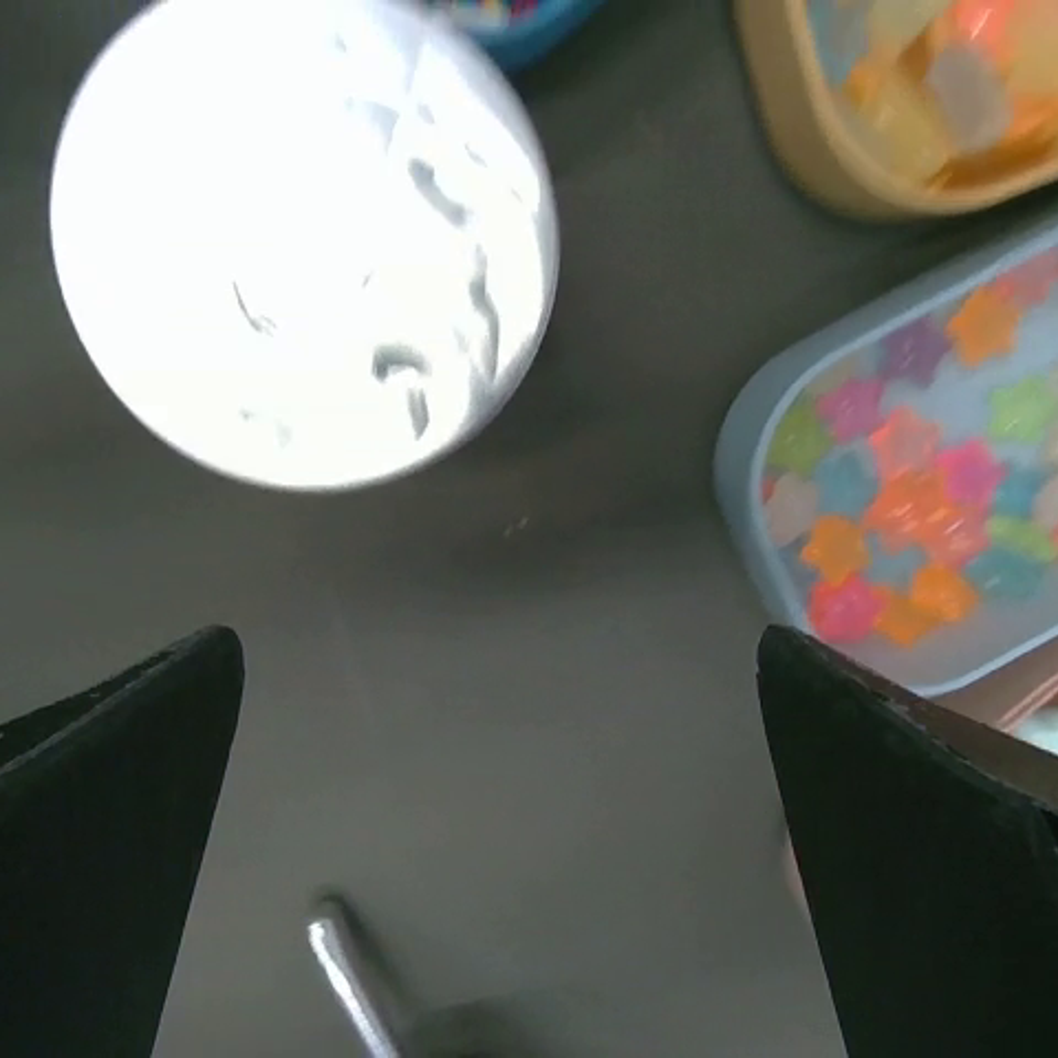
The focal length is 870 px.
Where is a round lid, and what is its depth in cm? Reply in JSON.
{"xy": [307, 241], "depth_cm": 14.1}
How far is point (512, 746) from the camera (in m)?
0.277
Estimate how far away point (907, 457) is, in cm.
25.8
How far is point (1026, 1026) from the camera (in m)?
0.074
